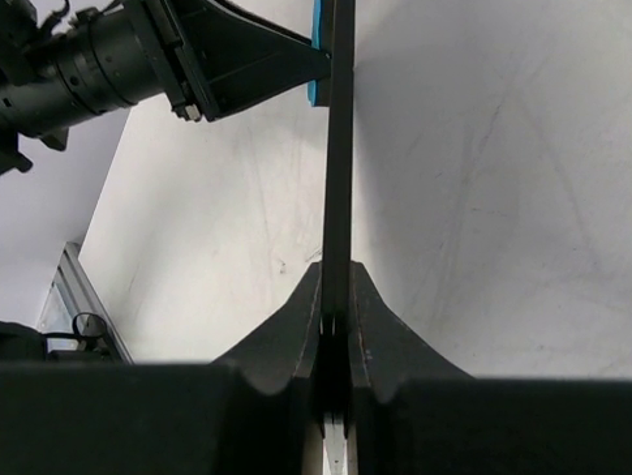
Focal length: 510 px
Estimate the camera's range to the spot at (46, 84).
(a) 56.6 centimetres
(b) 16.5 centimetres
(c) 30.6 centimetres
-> (c)
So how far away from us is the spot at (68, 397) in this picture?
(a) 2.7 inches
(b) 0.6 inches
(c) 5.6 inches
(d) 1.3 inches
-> (d)
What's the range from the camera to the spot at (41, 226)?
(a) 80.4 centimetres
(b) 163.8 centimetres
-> (a)
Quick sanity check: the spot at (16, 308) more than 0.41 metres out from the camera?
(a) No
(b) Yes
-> (b)
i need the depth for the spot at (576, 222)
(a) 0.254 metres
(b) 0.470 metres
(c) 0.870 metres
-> (a)
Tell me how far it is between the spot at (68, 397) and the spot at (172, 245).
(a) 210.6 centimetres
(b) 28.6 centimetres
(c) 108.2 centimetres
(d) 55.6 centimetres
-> (d)
